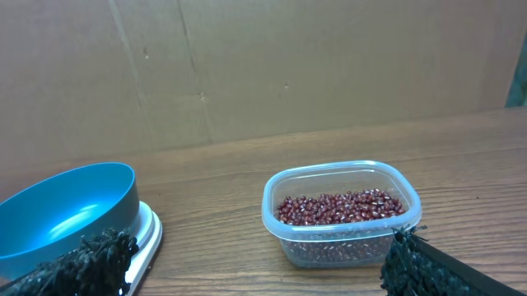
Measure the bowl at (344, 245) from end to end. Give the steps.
Actual size ≈ 15.1 cm
Opposite edges: (263, 221), (420, 207)
Apparent size = sqrt((420 - 263)^2 + (221 - 207)^2) = 158 px
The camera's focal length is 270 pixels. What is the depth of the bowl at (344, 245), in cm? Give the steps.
Depth = focal length * actual size / apparent size = 270 * 15.1 / 158 = 25.8 cm
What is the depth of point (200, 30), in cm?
54.8
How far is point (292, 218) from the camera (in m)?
0.31
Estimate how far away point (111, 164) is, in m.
0.38
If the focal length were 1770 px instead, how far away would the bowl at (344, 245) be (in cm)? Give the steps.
Depth = focal length * actual size / apparent size = 1770 * 15.1 / 158 = 169.2 cm
